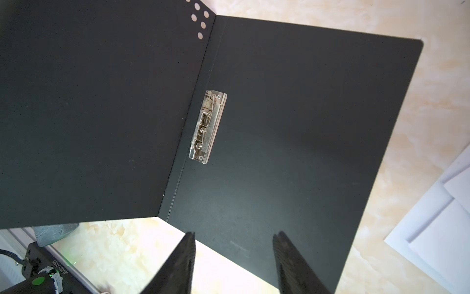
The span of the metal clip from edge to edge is 1.3 inches.
